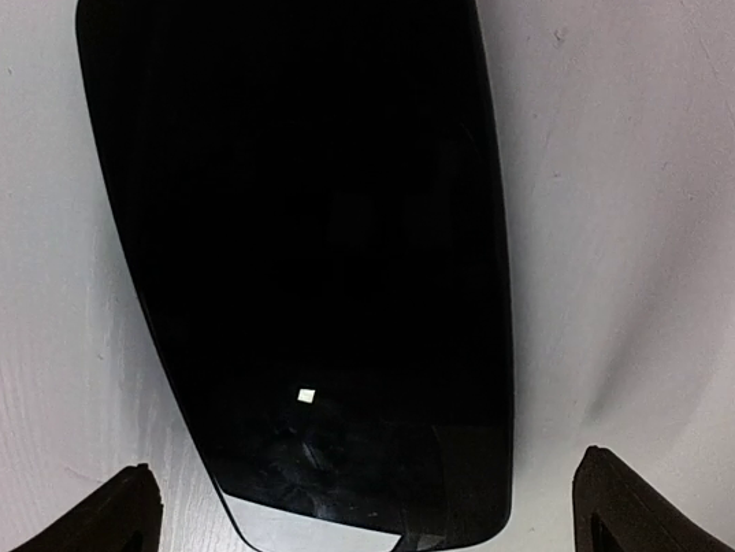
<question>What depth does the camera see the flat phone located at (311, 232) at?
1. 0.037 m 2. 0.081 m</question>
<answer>2</answer>
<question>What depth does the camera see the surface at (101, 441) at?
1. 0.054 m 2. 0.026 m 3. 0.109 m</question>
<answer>3</answer>
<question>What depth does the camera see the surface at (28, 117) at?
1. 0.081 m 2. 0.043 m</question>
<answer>1</answer>
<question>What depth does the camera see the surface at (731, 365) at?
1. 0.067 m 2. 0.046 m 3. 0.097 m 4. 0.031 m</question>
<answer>3</answer>
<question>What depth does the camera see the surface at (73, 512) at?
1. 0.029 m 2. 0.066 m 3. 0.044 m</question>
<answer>2</answer>
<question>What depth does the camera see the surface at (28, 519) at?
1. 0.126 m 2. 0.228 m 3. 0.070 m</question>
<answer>1</answer>
